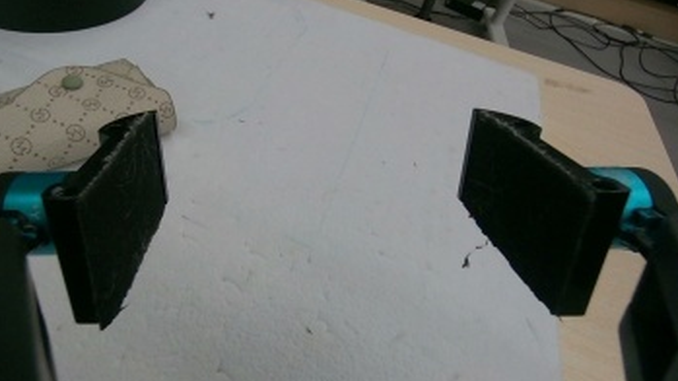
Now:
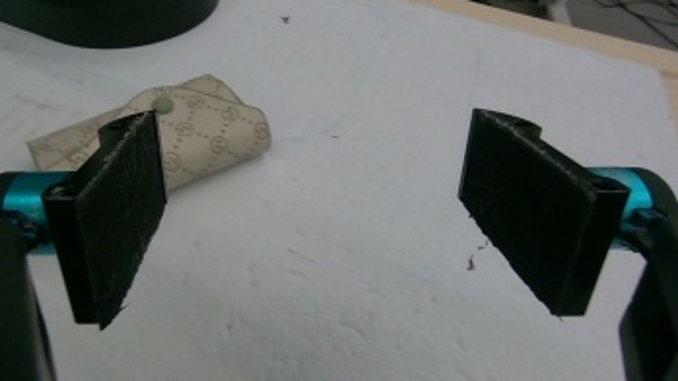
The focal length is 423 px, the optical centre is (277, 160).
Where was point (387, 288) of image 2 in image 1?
[268, 250]
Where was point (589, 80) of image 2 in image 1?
[479, 82]
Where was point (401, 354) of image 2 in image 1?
[271, 304]
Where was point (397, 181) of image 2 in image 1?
[292, 161]
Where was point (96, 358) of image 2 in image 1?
out of view
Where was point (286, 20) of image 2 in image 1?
[211, 16]
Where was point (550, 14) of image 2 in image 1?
[490, 33]
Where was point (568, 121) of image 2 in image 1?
[453, 116]
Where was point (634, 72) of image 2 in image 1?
[517, 78]
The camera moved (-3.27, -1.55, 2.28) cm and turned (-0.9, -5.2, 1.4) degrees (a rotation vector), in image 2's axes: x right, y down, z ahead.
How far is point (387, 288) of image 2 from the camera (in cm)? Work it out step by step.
In image 1: (268, 250)
Lens distortion: small
Without the rotation = (268, 250) rotated by (0.9, 5.2, -1.4) degrees = (309, 243)
Disparity in x = 309 − 387 = -78 px
Pixels from centre = 309 − 277 = 32 px
Depth = (focal length × move right − pixels from centre × move ahead) / disparity = (423 × (-3.27) − 32 × 2.28) / (-78) = (-1383.21 − 72.96) / (-78) = -1456.17 / (-78) = 18.7 cm
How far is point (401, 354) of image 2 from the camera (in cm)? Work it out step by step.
In image 1: (271, 304)
Lens distortion: small
Without the rotation = (271, 304) rotated by (0.9, 5.2, -1.4) degrees = (313, 297)
Disparity in x = 313 − 401 = -88 px
Pixels from centre = 313 − 277 = 36 px
Depth = (focal length × move right − pixels from centre × move ahead) / disparity = (423 × (-3.27) − 36 × 2.28) / (-88) = (-1383.21 − 82.08) / (-88) = -1465.29 / (-88) = 16.7 cm
